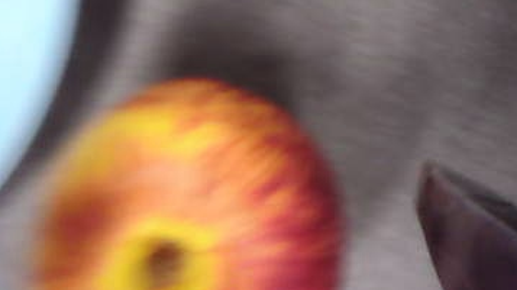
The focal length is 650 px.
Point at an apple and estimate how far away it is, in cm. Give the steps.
Position in the image: (188, 239)
Edges: (36, 241), (342, 241)
Span in pixels = 342 - 36 = 306 px
Physical span ≈ 6.3 cm
Depth = focal length * physical span / span in pixels = 650 * 6.3 / 306 = 13.4 cm
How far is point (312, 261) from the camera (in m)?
0.129
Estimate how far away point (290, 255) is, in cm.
12.8
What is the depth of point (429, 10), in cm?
18.9
